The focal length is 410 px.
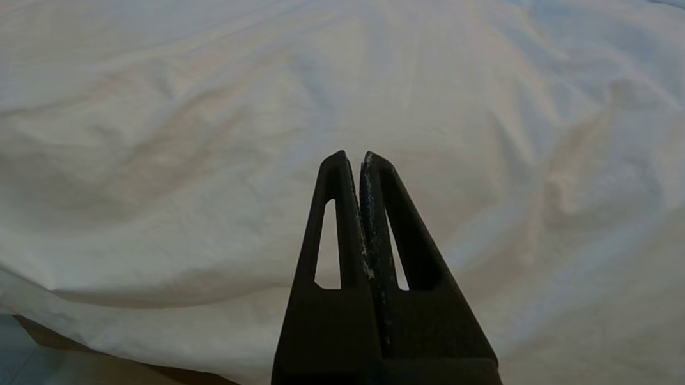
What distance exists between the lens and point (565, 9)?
0.478 m

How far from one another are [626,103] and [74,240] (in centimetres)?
51.4

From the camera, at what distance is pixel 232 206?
36.3 cm

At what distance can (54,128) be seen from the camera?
36.3 cm

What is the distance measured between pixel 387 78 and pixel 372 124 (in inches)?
2.19

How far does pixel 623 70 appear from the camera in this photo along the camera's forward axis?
374 mm

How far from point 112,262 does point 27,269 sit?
0.305 ft

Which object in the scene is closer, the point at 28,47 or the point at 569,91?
the point at 569,91

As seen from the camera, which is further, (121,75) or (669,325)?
(121,75)

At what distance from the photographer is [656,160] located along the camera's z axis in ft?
1.152

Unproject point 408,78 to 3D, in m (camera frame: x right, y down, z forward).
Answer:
(0.060, -0.104, 0.377)

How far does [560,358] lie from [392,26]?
0.347 metres

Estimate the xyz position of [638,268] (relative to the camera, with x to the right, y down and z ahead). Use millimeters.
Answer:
(242, 62, 346)

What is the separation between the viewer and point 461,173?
1.132 feet

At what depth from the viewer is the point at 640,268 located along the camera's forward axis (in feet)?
1.135

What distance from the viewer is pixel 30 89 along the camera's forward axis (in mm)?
376

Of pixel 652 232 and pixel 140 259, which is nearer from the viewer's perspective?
pixel 652 232

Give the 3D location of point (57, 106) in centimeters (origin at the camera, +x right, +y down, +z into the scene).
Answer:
(-26.2, -7.9, 36.8)

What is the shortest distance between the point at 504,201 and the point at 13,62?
488 millimetres

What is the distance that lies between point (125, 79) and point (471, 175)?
0.329 meters

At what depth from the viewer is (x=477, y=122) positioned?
1.152 feet
